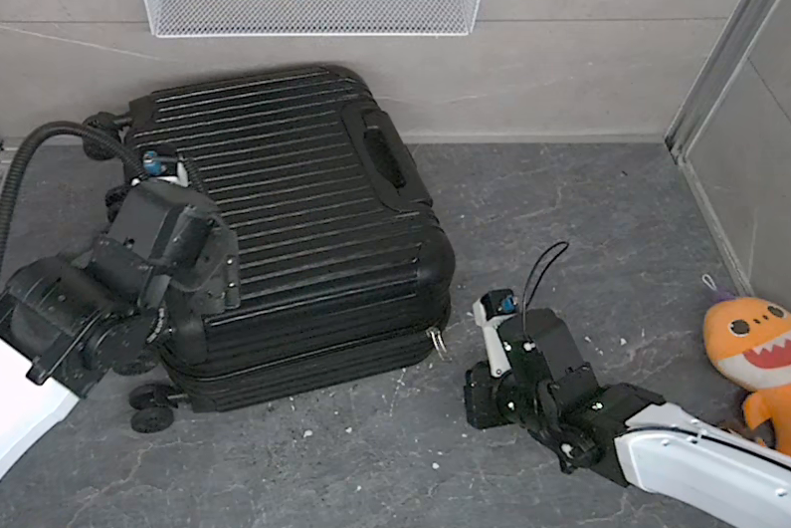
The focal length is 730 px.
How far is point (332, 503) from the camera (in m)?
0.862
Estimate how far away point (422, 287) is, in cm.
81.9
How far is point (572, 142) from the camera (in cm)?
123.1
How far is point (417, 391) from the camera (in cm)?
95.1
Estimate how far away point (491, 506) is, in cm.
85.7
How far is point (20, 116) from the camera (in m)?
1.221
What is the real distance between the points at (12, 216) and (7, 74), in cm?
78.8
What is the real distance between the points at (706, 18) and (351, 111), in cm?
57.2
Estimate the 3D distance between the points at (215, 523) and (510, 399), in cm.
36.9
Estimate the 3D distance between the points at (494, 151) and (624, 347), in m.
0.384
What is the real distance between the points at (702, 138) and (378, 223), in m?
0.720
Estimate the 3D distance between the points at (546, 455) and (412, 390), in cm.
17.9
